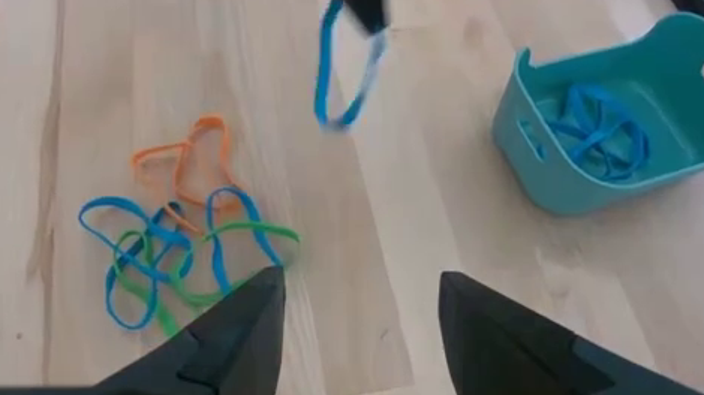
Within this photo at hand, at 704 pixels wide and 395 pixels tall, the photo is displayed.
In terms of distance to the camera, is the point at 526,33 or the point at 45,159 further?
the point at 526,33

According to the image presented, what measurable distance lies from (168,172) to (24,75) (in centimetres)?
12.6

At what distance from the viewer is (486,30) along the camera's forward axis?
1.251 ft

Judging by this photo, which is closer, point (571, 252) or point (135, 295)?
point (135, 295)

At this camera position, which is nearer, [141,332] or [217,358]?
[217,358]

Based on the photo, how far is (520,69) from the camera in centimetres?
29.9

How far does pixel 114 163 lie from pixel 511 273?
251 mm

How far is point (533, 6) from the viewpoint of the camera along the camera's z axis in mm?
401

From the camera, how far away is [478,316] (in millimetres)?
86

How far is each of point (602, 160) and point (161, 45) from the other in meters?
0.316

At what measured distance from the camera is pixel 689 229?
1.069 feet

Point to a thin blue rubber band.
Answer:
(348, 65)

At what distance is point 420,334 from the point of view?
0.889 feet

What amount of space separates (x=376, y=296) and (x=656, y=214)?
198 millimetres

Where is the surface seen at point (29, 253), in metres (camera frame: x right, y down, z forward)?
(-0.182, 0.032, 0.259)

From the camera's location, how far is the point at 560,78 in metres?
0.337

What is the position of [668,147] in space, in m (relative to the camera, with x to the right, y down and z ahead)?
(0.220, -0.035, 0.348)

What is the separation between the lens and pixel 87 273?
0.851ft
